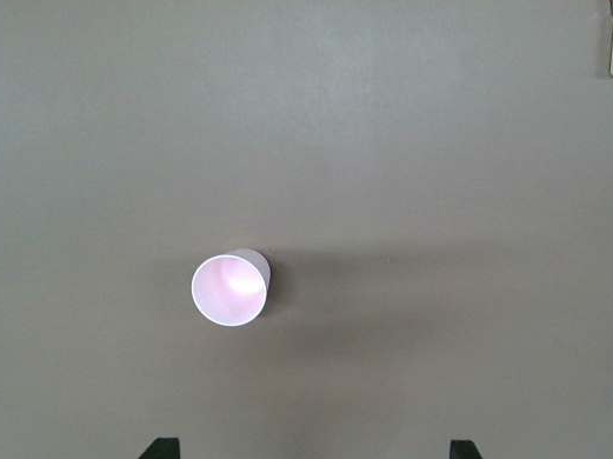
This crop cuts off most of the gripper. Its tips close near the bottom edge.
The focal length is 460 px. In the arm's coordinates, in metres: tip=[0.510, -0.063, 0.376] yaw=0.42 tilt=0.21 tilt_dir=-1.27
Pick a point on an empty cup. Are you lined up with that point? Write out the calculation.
Empty cup: at (231, 290)
Where the gripper would land: (344, 234)
Offset right in the image: about -0.135 m
Offset up in the image: about -0.061 m
Image right, in the arm's axes = (cos(yaw), sin(yaw)) = (cos(0.42), sin(0.42)) = (0.913, 0.408)
Image up, in the arm's axes = (-sin(yaw), cos(yaw)) = (-0.408, 0.913)
Move = offset right * image right + offset up * image up = -0.135 * (0.913, 0.408) + (-0.061) * (-0.408, 0.913) = (-0.098, -0.111) m
New position = tip + move = (0.510, -0.063) + (-0.098, -0.111) = (0.412, -0.174) m
Distance to move = sqrt((-0.098)^2 + (-0.111)^2) = 0.148 m
Lined up (within 0.02 m)? 0.148 >= 0.02, so no
